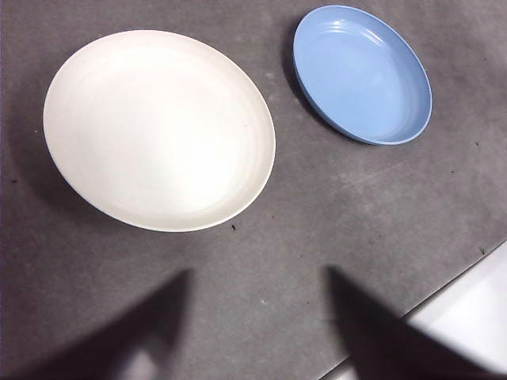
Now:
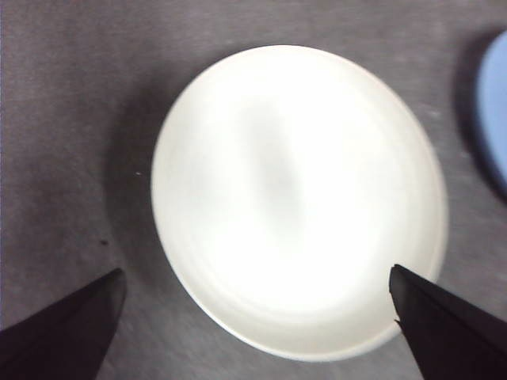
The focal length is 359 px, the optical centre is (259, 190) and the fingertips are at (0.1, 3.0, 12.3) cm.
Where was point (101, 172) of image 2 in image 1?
[5, 134]
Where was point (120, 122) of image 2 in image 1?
[17, 97]
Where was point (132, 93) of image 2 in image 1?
[24, 76]
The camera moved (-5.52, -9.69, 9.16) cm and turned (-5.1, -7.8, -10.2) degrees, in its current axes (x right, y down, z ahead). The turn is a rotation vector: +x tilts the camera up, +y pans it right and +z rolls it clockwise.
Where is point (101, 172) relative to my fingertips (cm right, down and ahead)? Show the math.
Same point in image 1: (5, 134)
Lens distortion: small
Corrected for the turn = (5, 134) rotated by (5.1, 7.8, 10.2) degrees = (83, 69)
Shift in y = 69 - 172 = -103 px
Pixels from centre = 69 - 190 = -121 px
Depth = (focal length * move down - pixels from centre * move ahead) / shift = (359 * (-9.69) - (-121) * 9.16) / (-103) = (-3478.71 - (-1108.36)) / (-103) = -2370.35 / (-103) = 23.0 cm
Right of the camera = (x - centre x) * depth / focal length = (101 - 259) * 23.0 / 359 = -10.1 cm
Down from the camera = (y - centre y) * depth / focal length = (172 - 190) * 23.0 / 359 = -1.2 cm
Offset = (right, down, depth) - fingertips = (-10.1, -1.2, 23.0) - (0.1, 3.0, 12.3) = (-10.2, -4.2, 10.7) cm
Between the fingers? no
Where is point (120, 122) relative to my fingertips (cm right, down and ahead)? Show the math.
Same point in image 1: (17, 97)
Lens distortion: small
Corrected for the turn = (17, 97) rotated by (5.1, 7.8, 10.2) degrees = (98, 35)
Shift in y = 35 - 122 = -87 px
Pixels from centre = 35 - 190 = -155 px
Depth = (focal length * move down - pixels from centre * move ahead) / shift = (359 * (-9.69) - (-155) * 9.16) / (-87) = (-3478.71 - (-1419.8)) / (-87) = -2058.91 / (-87) = 23.7 cm
Right of the camera = (x - centre x) * depth / focal length = (120 - 259) * 23.7 / 359 = -9.2 cm
Down from the camera = (y - centre y) * depth / focal length = (122 - 190) * 23.7 / 359 = -4.5 cm
Offset = (right, down, depth) - fingertips = (-9.2, -4.5, 23.7) - (0.1, 3.0, 12.3) = (-9.3, -7.5, 11.4) cm
Between the fingers? no
